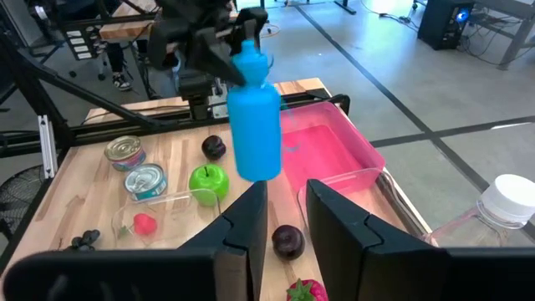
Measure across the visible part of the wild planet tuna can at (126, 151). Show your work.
Actual size ≈ 7.7 cm
Edges: (111, 162), (140, 143)
Apparent size = √((140 - 111)² + (162 - 143)²) = 35 px
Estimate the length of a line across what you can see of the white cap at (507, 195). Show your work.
Actual size ≈ 3.4 cm
Edges: (507, 175), (507, 221)
Apparent size = 221 - 175 = 46 px
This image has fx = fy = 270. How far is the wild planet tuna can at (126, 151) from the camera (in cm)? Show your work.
Depth = focal length · actual size / apparent size = 270 · 7.7 / 35 = 59.4 cm
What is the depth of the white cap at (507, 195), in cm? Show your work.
Depth = focal length · actual size / apparent size = 270 · 3.4 / 46 = 20.0 cm
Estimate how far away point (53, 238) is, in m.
0.518
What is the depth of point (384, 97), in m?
2.473
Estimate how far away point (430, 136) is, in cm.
202.6
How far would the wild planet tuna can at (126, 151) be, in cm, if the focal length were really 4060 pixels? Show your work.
Depth = focal length · actual size / apparent size = 4060 · 7.7 / 35 = 893.2 cm
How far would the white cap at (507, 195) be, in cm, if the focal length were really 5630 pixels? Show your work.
Depth = focal length · actual size / apparent size = 5630 · 3.4 / 46 = 416.1 cm
